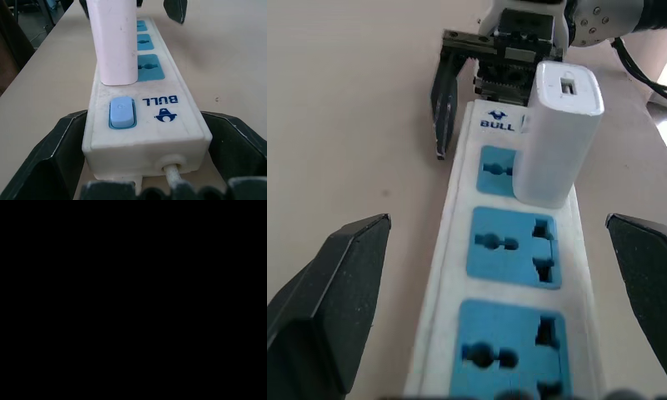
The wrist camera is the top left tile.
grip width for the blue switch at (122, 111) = 11 mm
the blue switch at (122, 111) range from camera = 77 mm
